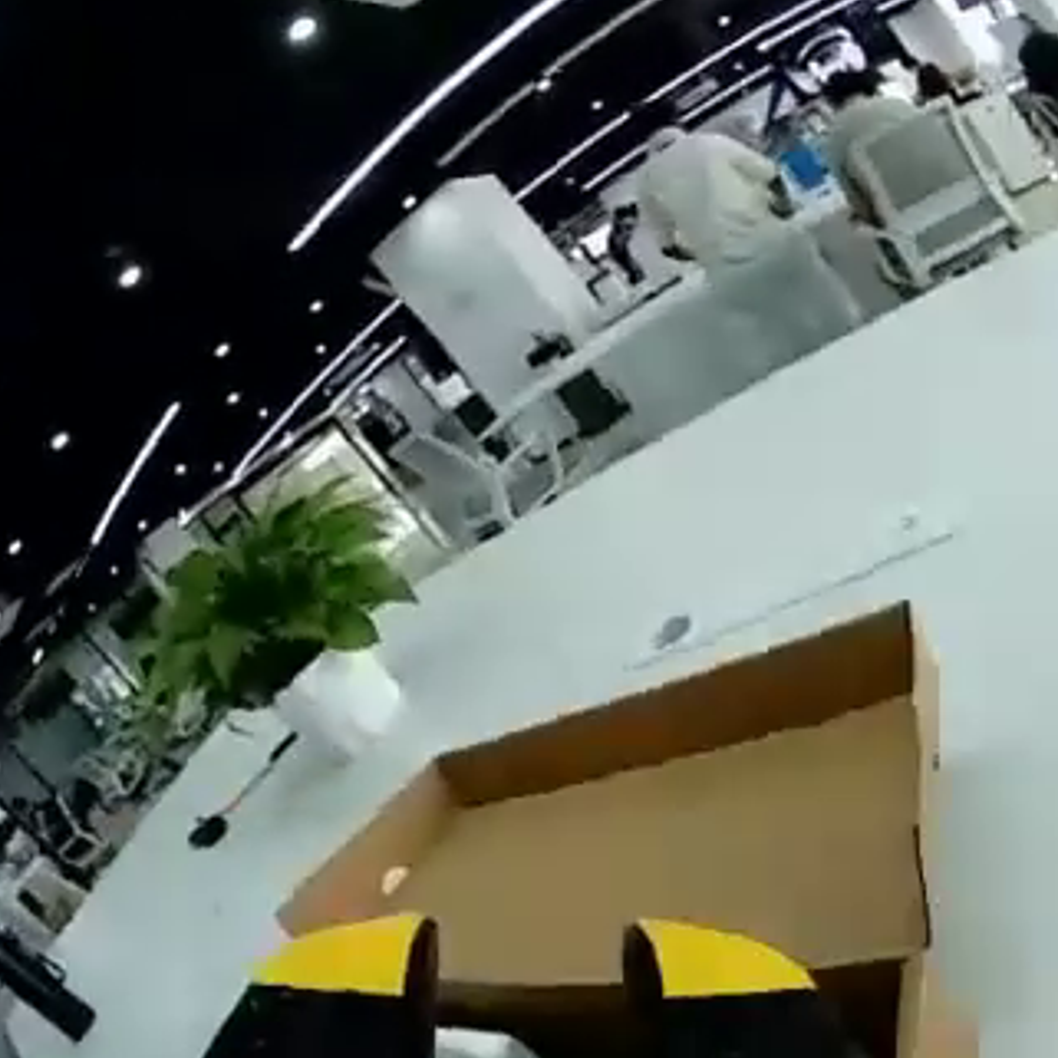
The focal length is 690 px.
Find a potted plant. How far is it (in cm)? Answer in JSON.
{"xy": [265, 617], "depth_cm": 74.1}
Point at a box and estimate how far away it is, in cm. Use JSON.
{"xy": [749, 795], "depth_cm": 28.2}
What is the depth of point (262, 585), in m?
0.739
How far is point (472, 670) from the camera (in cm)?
75.1
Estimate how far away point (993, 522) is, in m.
0.379
